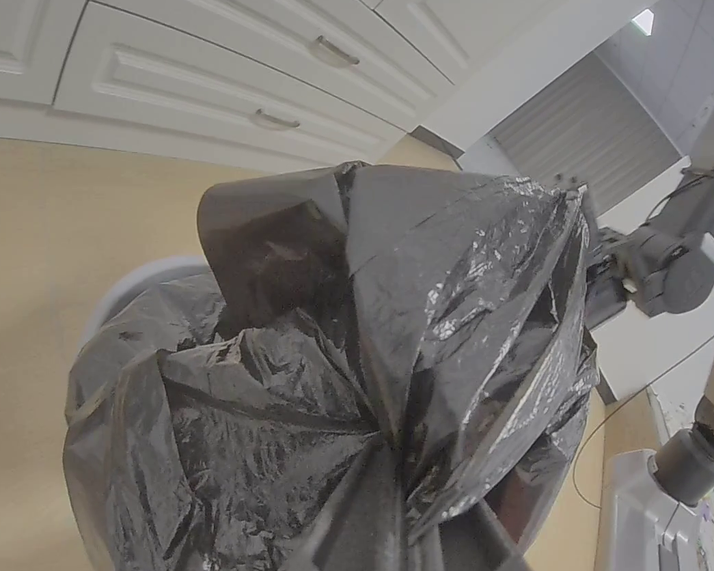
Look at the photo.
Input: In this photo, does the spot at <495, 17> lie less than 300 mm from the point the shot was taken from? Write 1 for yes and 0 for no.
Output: 0
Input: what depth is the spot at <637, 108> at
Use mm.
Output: roughly 4223 mm
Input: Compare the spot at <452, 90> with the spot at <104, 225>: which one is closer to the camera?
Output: the spot at <104, 225>
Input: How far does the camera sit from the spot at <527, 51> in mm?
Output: roughly 1627 mm
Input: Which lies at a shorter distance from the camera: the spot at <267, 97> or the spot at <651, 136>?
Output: the spot at <267, 97>
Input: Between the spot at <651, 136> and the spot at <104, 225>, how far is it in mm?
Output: roughly 6746 mm
